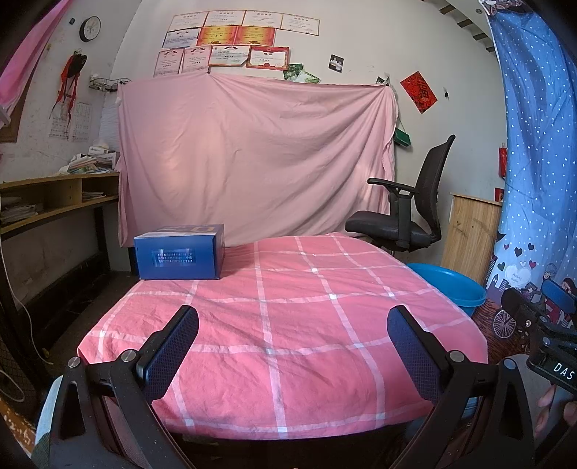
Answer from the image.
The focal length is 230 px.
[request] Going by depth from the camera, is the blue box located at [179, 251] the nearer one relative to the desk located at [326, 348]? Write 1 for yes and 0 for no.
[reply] 0
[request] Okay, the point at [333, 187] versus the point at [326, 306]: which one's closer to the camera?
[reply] point at [326, 306]
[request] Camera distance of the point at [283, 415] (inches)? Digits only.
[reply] 6.3
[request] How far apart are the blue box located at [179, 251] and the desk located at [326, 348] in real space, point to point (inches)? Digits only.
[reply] 9.9
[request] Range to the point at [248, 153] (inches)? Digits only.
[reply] 50.1
